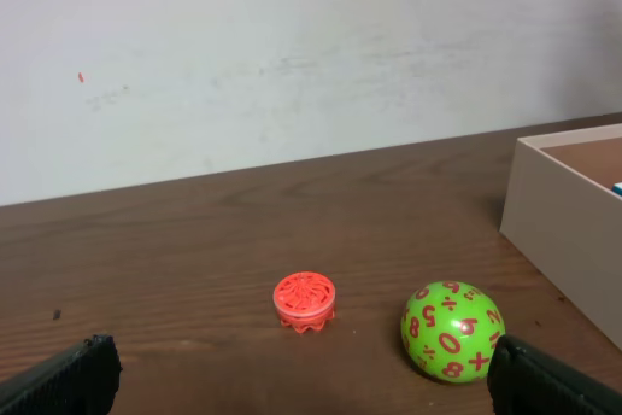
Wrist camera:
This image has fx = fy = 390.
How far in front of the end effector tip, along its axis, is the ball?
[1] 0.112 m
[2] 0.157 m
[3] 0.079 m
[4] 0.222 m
[1]
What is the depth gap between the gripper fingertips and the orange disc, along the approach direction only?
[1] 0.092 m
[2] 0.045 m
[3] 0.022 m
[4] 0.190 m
[4]
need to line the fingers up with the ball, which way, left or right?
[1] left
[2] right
[2]
